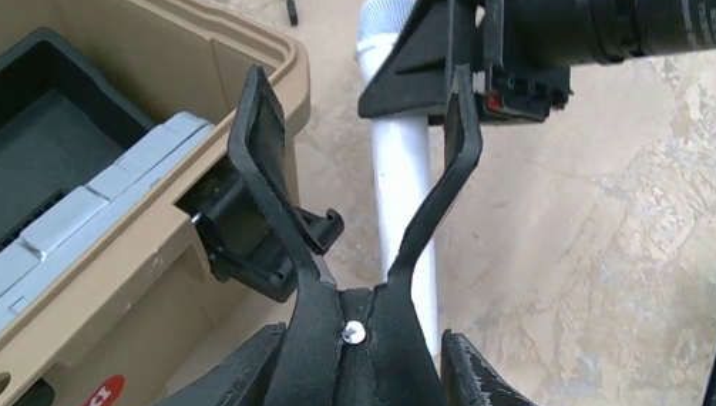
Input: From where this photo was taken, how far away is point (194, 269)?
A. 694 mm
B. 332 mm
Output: B
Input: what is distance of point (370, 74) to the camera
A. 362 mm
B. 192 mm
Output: A
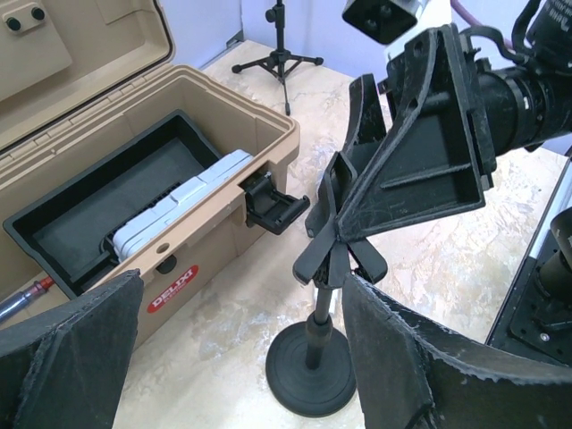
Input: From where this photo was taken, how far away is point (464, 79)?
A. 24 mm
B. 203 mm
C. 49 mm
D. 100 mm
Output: B
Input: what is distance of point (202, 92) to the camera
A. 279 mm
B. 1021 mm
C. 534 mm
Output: C
